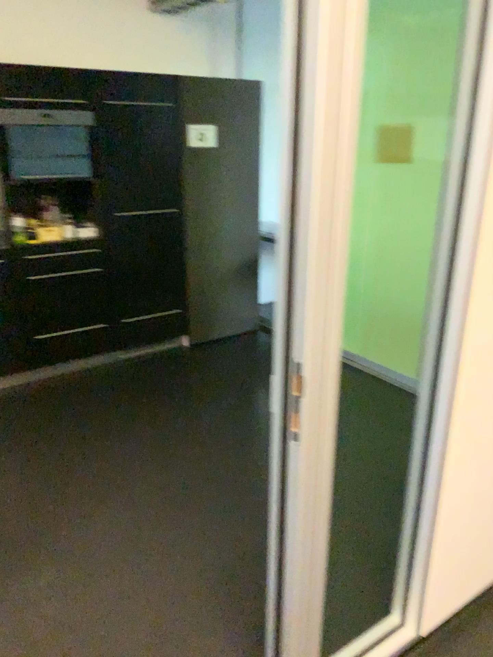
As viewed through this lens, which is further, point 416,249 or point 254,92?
point 254,92

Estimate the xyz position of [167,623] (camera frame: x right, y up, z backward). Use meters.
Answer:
(-0.26, -1.01, -1.80)

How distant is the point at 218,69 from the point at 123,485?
324cm

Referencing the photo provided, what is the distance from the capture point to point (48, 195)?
12.2ft

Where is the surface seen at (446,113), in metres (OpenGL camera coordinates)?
(1.09, 1.13, -2.95)

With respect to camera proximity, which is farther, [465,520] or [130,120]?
[130,120]

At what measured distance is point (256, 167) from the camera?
4.06 metres

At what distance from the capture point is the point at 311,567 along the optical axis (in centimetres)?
123

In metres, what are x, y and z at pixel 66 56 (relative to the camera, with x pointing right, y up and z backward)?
(-1.18, 1.75, -3.59)

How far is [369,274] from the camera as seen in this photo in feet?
12.0

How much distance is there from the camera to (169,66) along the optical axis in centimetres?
400

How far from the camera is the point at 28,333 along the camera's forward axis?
11.1 feet

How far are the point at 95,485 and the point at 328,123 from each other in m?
2.10

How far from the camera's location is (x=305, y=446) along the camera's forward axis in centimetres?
114

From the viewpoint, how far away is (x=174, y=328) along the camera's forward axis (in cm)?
396

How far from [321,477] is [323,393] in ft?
0.64

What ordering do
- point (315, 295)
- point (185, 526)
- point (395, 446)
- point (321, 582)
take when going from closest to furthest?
point (315, 295)
point (321, 582)
point (185, 526)
point (395, 446)

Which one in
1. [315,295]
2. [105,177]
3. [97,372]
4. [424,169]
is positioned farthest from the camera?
[97,372]

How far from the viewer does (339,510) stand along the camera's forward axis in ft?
7.65

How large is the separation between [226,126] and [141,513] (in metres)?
2.63

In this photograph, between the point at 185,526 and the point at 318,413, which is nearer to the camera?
the point at 318,413

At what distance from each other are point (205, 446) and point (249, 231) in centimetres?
186

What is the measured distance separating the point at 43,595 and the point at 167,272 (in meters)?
2.33
